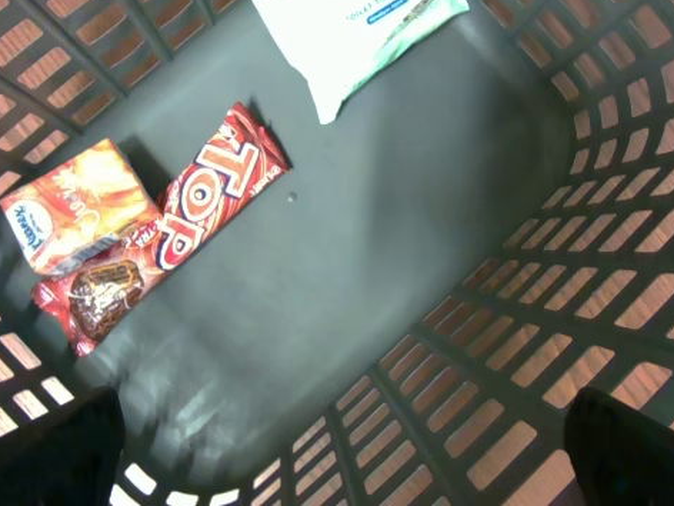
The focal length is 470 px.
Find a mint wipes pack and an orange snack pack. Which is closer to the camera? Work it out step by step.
Mint wipes pack: at (343, 32), depth ≈ 27.2 cm
Orange snack pack: at (76, 210), depth ≈ 22.7 cm
Comparison: 22.7 < 27.2
Answer: orange snack pack
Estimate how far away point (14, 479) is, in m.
0.067
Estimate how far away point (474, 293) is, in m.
0.256
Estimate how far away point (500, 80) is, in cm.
30.1
